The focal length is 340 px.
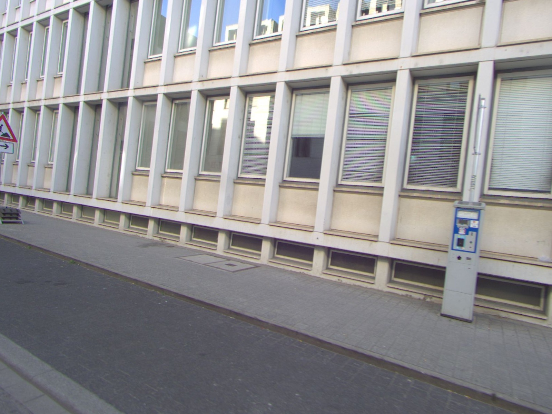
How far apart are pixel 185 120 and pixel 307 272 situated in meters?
5.42

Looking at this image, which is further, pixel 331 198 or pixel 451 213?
pixel 331 198

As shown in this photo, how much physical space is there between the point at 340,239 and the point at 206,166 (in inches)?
171

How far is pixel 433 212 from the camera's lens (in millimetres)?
5836

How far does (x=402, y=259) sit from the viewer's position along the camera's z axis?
19.1ft

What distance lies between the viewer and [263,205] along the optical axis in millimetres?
7466

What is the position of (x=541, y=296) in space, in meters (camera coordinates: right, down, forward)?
(4.06, 1.31, 4.99)

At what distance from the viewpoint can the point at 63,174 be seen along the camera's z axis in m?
12.5

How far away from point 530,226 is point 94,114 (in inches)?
495

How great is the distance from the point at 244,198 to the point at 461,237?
475cm

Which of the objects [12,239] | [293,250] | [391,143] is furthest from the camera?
[12,239]

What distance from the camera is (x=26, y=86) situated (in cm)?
1385

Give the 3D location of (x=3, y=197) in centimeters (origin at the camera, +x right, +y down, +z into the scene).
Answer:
(-1157, -36, 1505)

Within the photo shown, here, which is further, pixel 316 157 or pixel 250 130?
pixel 316 157

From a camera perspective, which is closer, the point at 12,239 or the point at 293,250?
the point at 293,250

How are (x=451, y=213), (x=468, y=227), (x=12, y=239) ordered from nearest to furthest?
(x=468, y=227) → (x=451, y=213) → (x=12, y=239)

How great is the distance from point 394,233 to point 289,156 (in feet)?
9.32

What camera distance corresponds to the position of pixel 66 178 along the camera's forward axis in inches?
494

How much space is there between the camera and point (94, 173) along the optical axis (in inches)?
428

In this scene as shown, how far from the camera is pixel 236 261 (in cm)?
771

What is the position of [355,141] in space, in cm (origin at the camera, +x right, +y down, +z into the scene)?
(160, -126, 681)

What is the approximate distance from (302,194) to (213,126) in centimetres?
329

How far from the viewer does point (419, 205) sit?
5965 mm
